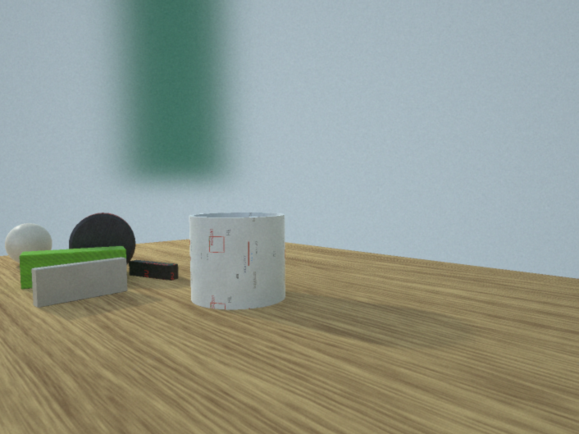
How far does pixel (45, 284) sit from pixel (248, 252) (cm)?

21

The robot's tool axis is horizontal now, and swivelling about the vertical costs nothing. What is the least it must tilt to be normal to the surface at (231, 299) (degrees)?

0

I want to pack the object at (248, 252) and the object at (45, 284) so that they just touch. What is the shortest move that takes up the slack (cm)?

8

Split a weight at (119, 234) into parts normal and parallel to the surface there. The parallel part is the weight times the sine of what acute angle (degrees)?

90

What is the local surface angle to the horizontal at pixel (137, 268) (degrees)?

90

